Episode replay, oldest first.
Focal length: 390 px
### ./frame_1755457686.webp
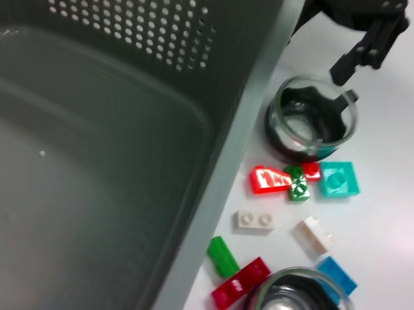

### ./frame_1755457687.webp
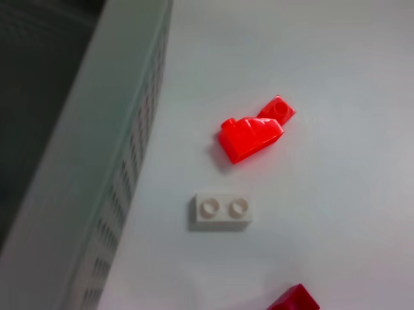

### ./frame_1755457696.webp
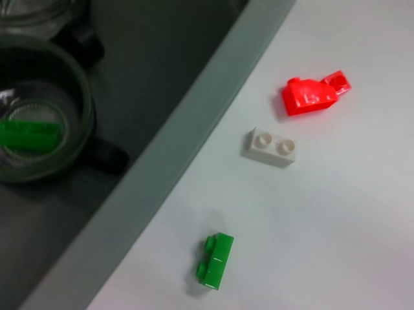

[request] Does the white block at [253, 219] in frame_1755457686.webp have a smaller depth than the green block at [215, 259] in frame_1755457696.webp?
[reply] Nope.
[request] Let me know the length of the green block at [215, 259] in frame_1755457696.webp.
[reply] Approximately 0.031 m.
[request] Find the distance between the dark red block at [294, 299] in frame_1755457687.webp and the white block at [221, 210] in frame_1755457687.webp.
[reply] Approximately 0.057 m.
